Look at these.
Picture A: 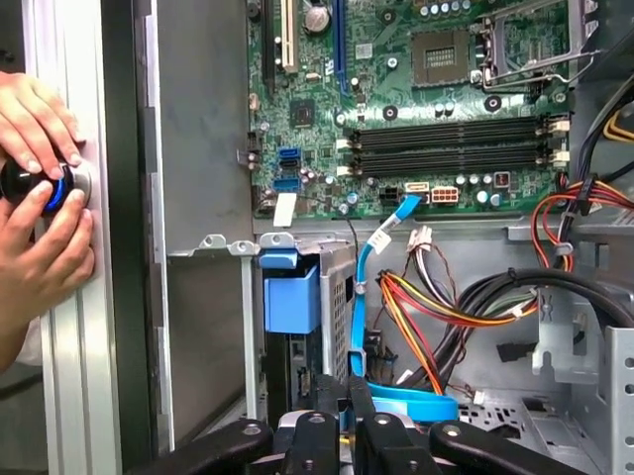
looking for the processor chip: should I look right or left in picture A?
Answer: right
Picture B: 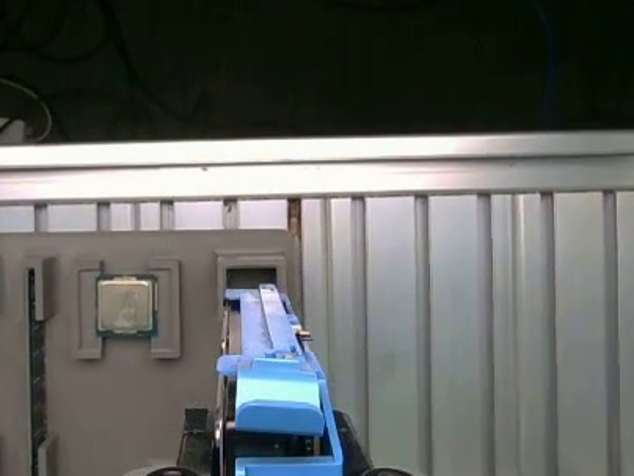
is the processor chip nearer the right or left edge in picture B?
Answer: left
